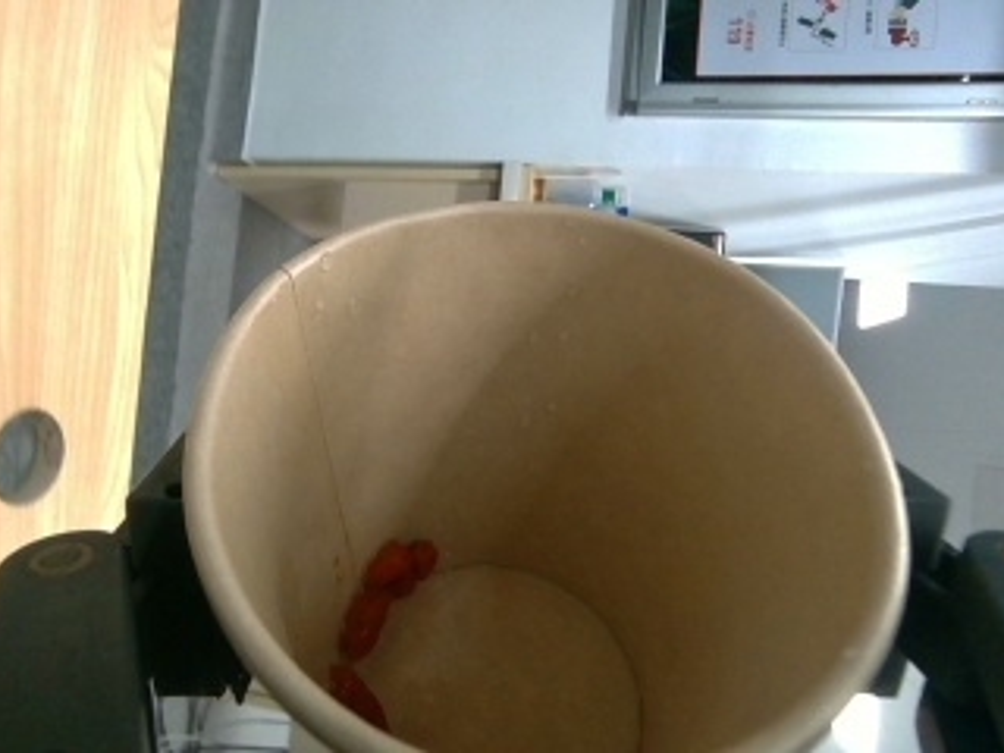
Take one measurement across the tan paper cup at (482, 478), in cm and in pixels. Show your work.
Real size ≈ 7.1 cm
Endpoints: (186, 478), (892, 478)
Size in the image = 892 - 186 = 706 px
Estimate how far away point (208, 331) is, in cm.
160.8
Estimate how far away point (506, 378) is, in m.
0.117
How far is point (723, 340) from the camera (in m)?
0.090
